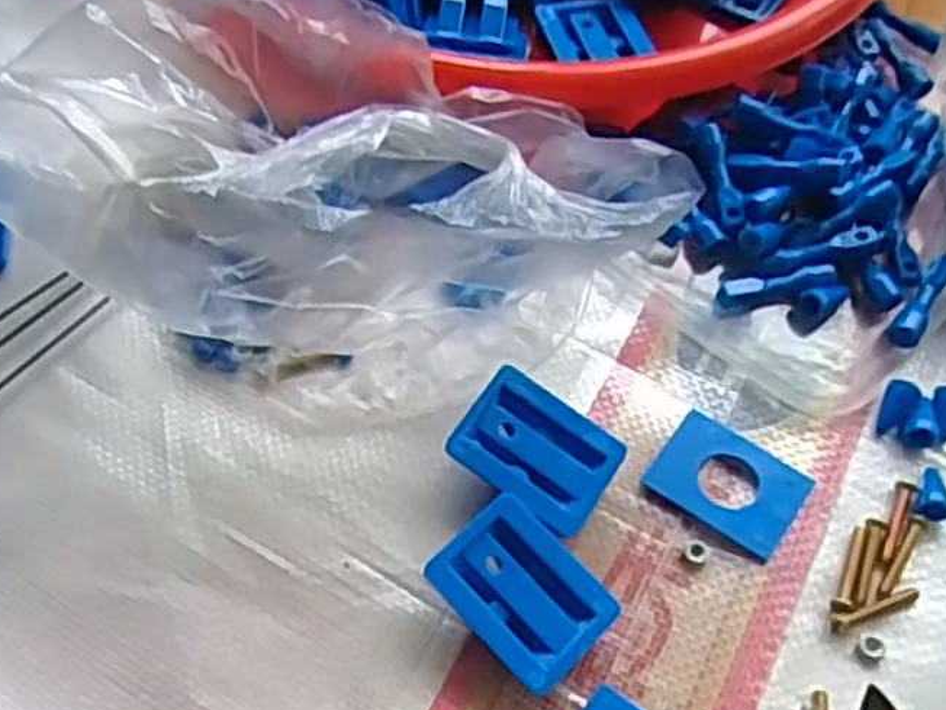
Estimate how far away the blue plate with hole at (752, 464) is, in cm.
29.1
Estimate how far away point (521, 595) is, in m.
0.26
